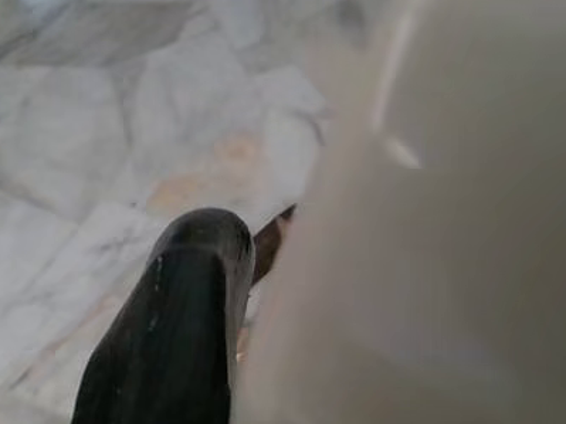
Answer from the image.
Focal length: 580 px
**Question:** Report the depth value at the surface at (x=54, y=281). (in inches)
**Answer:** Estimated at 39.1 in.

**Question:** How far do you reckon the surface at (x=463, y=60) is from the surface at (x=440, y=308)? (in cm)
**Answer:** I'd say 2.8 cm.

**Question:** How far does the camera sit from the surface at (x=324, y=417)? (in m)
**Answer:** Somewhere near 0.069 m.

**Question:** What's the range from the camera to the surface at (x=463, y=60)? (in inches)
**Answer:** Estimated at 2.6 in.

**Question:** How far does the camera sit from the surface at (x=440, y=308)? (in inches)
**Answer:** 2.7 in, roughly.

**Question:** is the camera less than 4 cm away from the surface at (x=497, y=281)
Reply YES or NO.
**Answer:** NO.

